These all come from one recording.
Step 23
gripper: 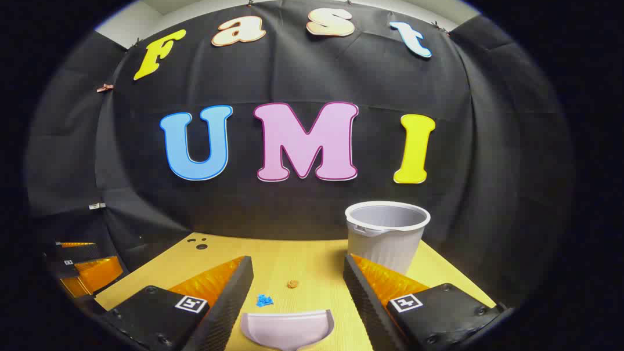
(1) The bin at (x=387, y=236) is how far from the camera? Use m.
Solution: 0.344m
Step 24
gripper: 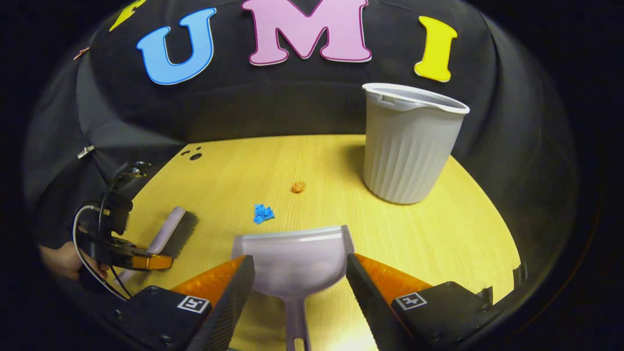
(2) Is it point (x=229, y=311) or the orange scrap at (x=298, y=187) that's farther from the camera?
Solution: the orange scrap at (x=298, y=187)
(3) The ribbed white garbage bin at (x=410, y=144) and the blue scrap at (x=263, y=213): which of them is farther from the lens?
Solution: the blue scrap
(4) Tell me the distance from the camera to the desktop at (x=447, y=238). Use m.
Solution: 0.282m
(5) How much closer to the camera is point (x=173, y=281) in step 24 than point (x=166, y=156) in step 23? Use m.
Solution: 0.362m
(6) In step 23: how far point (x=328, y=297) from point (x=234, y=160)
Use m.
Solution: 0.595m
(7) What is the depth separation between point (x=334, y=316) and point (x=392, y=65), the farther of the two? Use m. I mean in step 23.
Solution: 0.281m
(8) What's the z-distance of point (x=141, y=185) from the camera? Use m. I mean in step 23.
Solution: 0.580m
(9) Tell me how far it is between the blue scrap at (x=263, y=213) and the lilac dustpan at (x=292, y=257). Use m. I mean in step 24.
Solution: 0.119m
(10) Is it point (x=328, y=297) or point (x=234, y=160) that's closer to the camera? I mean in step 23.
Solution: point (x=328, y=297)
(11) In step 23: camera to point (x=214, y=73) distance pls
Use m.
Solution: 0.553m
